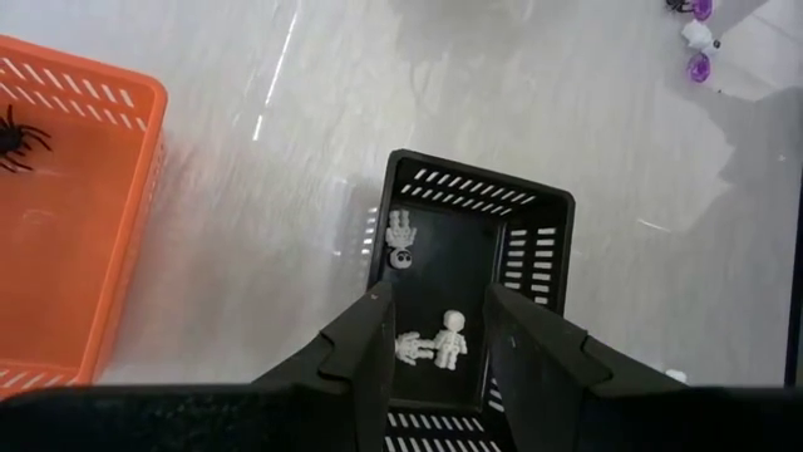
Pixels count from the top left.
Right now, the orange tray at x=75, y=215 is 20.4 cm from the gripper tips.
